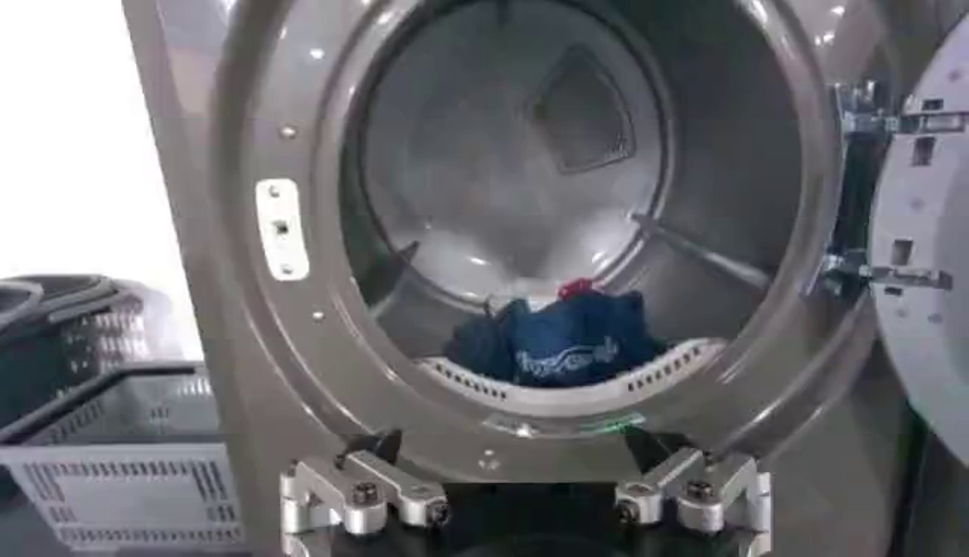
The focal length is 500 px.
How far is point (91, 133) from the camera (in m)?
0.136
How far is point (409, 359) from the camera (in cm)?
6.0
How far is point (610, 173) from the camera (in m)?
0.134
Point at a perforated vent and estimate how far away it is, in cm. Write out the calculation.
Location: (577, 109)
Endpoints: (554, 69), (607, 163)
Size in the image = sqrt((607 - 554)^2 + (163 - 69)^2) = 108 px
Actual size: about 2.8 cm
Distance = focal length * actual size / size in the image = 500 * 2.8 / 108 = 13.0 cm
